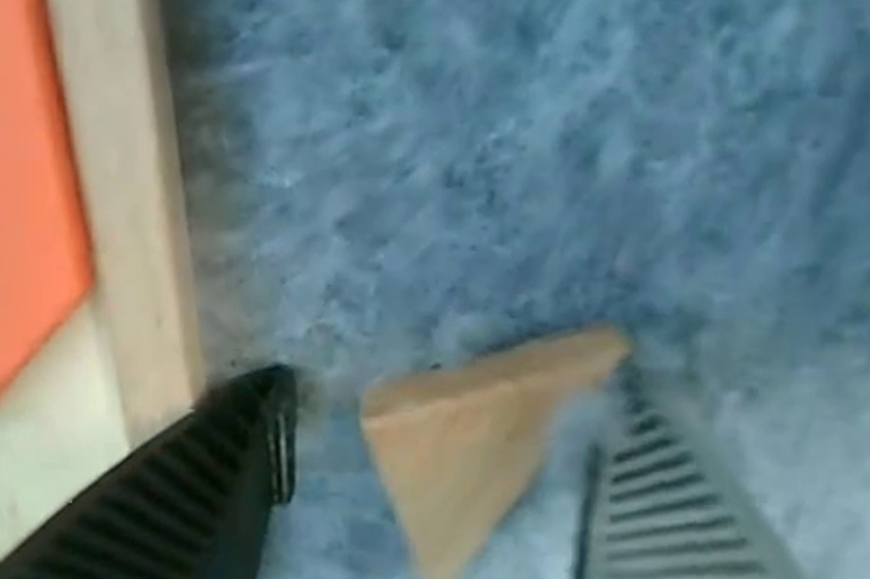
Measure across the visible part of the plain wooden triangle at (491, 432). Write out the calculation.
Real size ≈ 2.0 cm
Edge pixels: (415, 374), (538, 468)
Size in pixels = √((538 - 415)² + (468 - 374)²) = 155 px
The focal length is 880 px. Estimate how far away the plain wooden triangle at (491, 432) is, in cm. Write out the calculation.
Distance from the camera = focal length × real size / size in pixels = 880 × 2.0 / 155 = 11.4 cm
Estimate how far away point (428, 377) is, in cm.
11.4
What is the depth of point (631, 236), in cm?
10.6
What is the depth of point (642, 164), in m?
0.102
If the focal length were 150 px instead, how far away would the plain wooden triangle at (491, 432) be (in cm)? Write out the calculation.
Distance from the camera = focal length × real size / size in pixels = 150 × 2.0 / 155 = 1.9 cm
